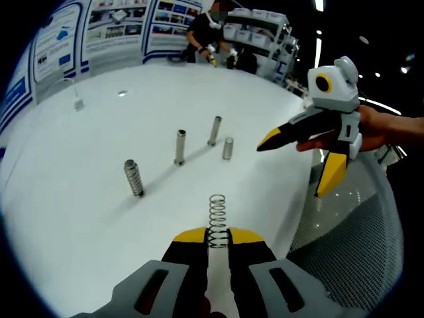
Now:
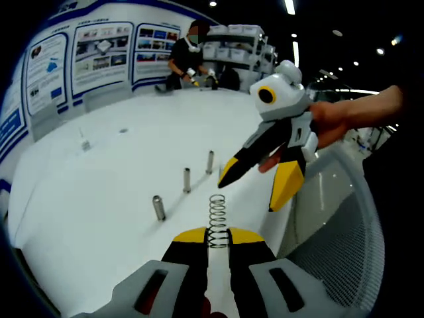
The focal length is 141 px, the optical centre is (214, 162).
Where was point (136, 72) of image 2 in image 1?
[150, 43]
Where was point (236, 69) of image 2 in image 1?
[254, 54]
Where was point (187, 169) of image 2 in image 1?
[182, 132]
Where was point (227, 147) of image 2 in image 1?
[238, 123]
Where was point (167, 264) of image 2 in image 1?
on the gripper
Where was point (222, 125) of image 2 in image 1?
[234, 99]
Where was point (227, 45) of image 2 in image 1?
[249, 28]
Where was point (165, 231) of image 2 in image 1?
[141, 212]
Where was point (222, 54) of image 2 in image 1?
[243, 37]
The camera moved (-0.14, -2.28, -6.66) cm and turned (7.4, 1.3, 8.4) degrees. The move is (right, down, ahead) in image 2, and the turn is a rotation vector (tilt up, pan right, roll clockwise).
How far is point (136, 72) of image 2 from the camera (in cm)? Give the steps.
Match in image 1: (150, 43)
Lens distortion: too large to triangulate
Estimated depth ≈ 164.8 cm
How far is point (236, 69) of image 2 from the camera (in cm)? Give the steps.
Match in image 1: (254, 54)
Lens distortion: too large to triangulate
Estimated depth ≈ 223.1 cm
